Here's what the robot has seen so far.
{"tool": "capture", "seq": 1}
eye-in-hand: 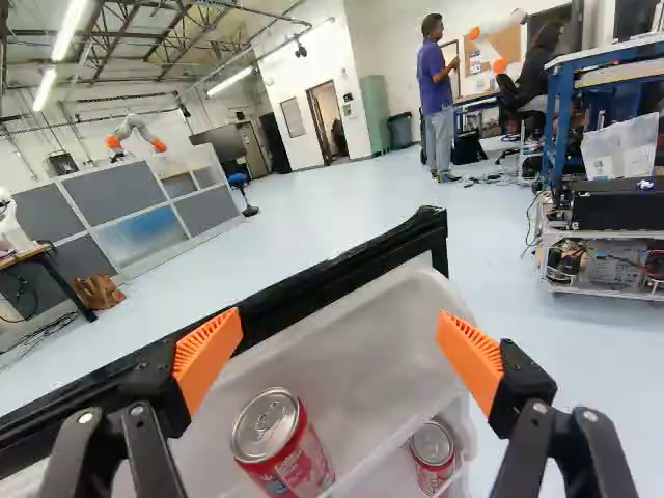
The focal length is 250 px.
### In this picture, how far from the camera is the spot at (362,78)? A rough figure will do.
5.8 metres

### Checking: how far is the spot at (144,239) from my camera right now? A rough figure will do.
3.0 metres

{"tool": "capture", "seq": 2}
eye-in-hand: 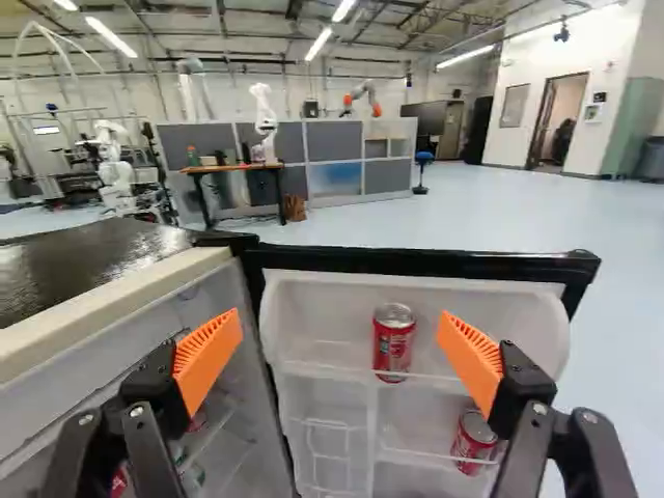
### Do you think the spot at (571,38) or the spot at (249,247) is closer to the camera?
The spot at (249,247)

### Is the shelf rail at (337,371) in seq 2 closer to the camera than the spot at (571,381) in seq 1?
Yes

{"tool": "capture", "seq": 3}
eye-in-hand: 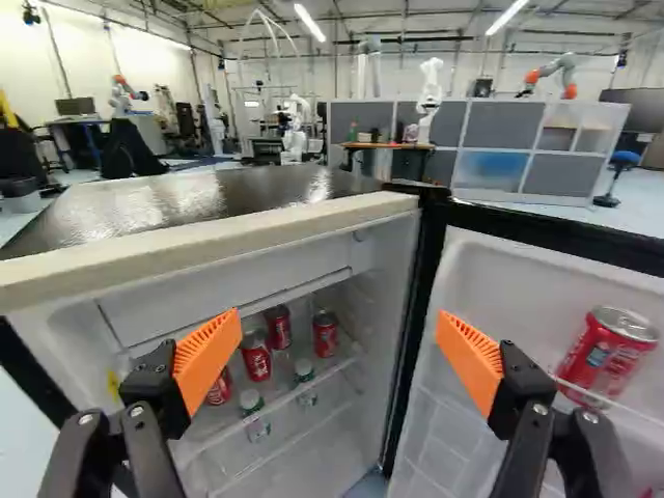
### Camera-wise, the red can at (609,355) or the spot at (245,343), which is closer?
The red can at (609,355)

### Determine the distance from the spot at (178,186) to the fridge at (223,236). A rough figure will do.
0.3 metres

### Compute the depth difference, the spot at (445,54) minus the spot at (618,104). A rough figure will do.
3.5 metres

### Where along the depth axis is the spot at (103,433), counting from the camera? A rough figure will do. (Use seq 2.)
0.1 metres

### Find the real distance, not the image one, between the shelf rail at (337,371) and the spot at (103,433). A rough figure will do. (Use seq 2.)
0.3 metres

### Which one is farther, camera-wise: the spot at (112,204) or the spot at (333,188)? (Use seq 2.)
The spot at (333,188)

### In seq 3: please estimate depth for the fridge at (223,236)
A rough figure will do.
0.2 metres

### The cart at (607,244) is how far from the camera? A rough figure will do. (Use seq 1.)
1.0 metres

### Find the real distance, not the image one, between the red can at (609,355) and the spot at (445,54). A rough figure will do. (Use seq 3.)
8.4 metres

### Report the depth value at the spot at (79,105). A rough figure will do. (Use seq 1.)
5.6 metres

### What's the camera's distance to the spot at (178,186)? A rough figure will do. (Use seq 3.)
0.4 metres

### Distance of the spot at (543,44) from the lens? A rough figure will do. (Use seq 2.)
5.3 metres

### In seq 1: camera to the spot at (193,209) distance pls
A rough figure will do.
3.5 metres

